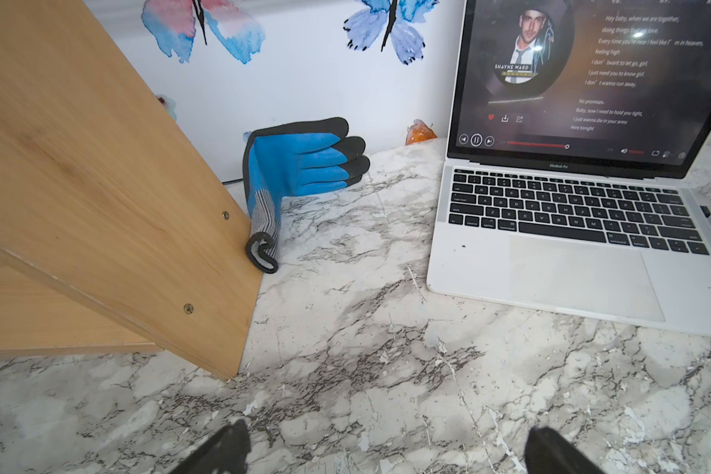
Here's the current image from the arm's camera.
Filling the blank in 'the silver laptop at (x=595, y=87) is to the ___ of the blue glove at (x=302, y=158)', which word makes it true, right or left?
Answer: right
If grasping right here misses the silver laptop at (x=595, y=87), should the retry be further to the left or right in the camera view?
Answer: right
